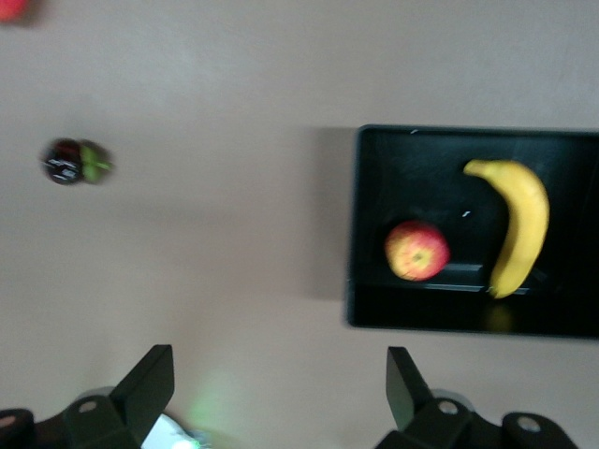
(1) A hand reaching in from which edge of the photo is less likely to knock the apple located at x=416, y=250, right or left?
Solution: left
(2) If the image were displayed upside down on a monitor, which of the banana or the apple would a viewer see further up the screen?
Solution: the apple
(3) If the apple is pushed straight away from the banana, which way does the apple slide in the image, left or right?
Solution: left
(4) After mirroring the image top-to-bottom, on which side of the gripper, right or left, would the banana sit?
Solution: right
